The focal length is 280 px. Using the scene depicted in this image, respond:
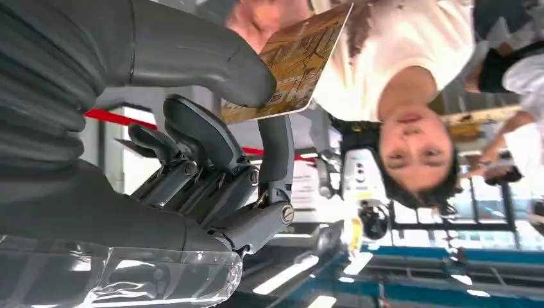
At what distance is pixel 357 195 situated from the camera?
1563 millimetres

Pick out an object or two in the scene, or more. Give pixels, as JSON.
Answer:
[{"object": "brown patterned card", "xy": [292, 63]}]

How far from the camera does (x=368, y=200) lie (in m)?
1.541
